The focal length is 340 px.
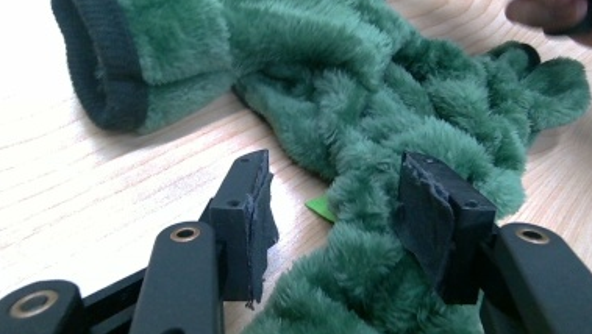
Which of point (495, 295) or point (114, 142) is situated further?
point (114, 142)

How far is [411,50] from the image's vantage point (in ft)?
0.463

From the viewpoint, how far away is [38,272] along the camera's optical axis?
0.088m

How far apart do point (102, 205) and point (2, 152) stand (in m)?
0.033

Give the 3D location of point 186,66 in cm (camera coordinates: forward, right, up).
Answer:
(11.8, -3.7, 3.5)

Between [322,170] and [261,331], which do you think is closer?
[261,331]

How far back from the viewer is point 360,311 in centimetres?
8.7

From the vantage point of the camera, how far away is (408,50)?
14.1 centimetres

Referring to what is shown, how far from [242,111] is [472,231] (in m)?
0.097

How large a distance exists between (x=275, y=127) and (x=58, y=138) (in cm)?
7.1

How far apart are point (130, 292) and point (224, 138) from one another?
2.96 inches

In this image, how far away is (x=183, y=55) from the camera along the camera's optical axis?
0.116 meters

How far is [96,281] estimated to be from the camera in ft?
0.299

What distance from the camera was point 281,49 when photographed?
0.132m

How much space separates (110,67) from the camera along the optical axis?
0.107m

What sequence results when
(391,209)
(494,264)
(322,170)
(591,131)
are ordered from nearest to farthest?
(494,264)
(391,209)
(322,170)
(591,131)

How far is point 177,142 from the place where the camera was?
0.123 m

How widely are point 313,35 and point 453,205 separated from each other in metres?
0.086

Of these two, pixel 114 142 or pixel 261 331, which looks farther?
pixel 114 142

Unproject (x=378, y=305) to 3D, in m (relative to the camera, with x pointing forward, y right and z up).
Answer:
(0.086, 0.021, -0.036)

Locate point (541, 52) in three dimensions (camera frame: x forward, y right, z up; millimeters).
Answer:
(285, 209, 98)

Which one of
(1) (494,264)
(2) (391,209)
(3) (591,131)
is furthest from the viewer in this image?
(3) (591,131)

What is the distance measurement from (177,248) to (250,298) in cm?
2.3
